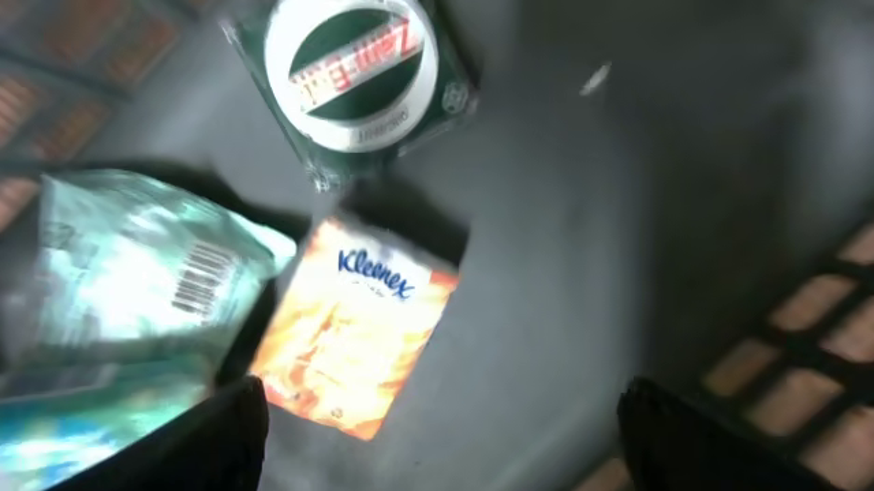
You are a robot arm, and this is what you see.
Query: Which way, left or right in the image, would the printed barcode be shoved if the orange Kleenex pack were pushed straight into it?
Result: left
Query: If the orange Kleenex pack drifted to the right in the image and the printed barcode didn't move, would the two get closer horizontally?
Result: no
